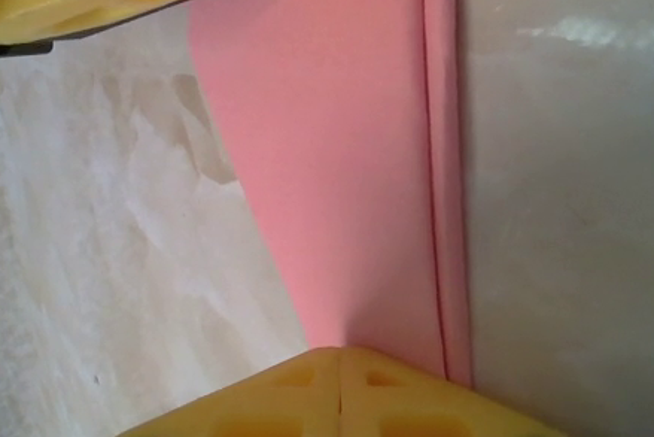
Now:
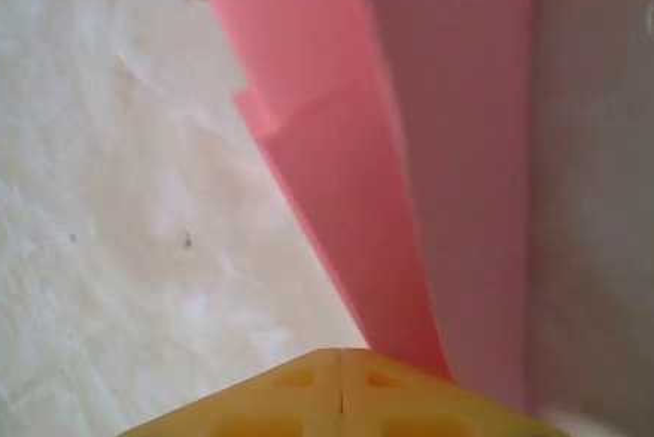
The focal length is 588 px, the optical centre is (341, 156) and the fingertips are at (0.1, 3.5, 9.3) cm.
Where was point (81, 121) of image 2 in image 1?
[98, 265]
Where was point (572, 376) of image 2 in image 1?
out of view
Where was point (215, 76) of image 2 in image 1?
[225, 261]
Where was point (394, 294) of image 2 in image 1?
out of view
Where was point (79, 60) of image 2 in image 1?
[96, 204]
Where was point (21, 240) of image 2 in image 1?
[49, 362]
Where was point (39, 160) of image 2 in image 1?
[64, 292]
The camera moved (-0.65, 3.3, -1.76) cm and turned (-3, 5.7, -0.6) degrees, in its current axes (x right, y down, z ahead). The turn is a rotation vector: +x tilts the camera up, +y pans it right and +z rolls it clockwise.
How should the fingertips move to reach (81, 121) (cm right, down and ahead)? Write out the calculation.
Match in image 1: (98, 265)
Lens distortion: small
With the camera's turn undone = (98, 265) rotated by (3, -5.7, 0.6) degrees = (28, 235)
Disparity in y = 235 − 121 = 114 px
Pixels from centre = 235 − 156 = 79 px
Depth = (focal length × move down − pixels from centre × move ahead) / disparity = (588 × 3.3 − 79 × (-1.76)) / 114 = (1940.4 − (-139.04)) / 114 = 2079.44 / 114 = 18.2 cm
Right of the camera = (x − centre x) × depth / focal length = (81 − 341) × 18.2 / 588 = -8.0 cm
Down from the camera = (y − centre y) × depth / focal length = (121 − 156) × 18.2 / 588 = -1.1 cm
Offset = (right, down, depth) − fingertips = (-8.0, -1.1, 18.2) − (0.1, 3.5, 9.3) = (-8.1, -4.6, 8.9) cm
Would the fingertips close on that exact spot? no
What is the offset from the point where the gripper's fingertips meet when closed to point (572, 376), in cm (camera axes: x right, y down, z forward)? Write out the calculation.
Match in image 1: out of view, so can't triangulate
Estimated depth ≈ 9.2 cm
Right of the camera = (x − centre x) × depth / focal length = (572 − 341) × 9.2 / 588 = 3.6 cm
Down from the camera = (y − centre y) × depth / focal length = (376 − 156) × 9.2 / 588 = 3.4 cm
Offset = (right, down, depth) − fingertips = (3.6, 3.4, 9.2) − (0.1, 3.5, 9.3) = (3.5, -0.1, -0.1) cm
Would the fingertips close on that exact spot? maybe
